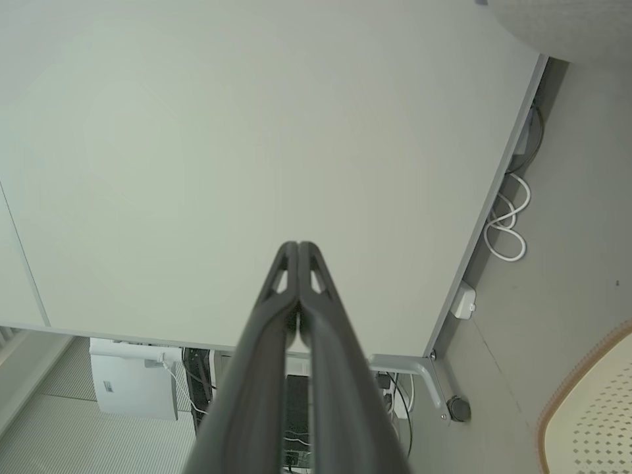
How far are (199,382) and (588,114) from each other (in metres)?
1.330

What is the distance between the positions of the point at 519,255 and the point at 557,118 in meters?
0.298

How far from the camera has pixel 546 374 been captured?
645 mm

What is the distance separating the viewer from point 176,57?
595 mm

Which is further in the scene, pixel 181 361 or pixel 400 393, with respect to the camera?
pixel 400 393

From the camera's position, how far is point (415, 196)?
758 millimetres

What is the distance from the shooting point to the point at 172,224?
77.3 cm

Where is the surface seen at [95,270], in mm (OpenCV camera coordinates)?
(-595, 90, 835)

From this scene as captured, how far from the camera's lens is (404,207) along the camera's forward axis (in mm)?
771

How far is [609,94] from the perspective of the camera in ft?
1.808

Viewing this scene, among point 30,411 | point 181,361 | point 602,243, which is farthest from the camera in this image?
point 30,411

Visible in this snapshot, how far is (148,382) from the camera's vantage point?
3.741ft

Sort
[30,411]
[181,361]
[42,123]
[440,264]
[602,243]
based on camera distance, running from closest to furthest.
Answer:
[602,243], [42,123], [440,264], [181,361], [30,411]

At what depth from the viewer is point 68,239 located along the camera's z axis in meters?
0.783

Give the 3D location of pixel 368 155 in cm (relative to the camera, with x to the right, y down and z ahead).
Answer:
(11.3, -17.7, 70.7)

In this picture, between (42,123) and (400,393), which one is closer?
(42,123)

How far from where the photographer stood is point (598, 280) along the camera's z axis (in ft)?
1.819

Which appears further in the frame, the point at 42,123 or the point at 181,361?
the point at 181,361

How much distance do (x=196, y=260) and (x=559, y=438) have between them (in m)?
0.787

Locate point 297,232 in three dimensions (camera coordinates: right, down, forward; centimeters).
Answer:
(-4.8, -1.2, 79.3)

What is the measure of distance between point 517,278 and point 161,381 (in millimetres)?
1173

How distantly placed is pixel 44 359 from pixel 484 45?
337.7cm

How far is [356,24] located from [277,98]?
0.196 metres
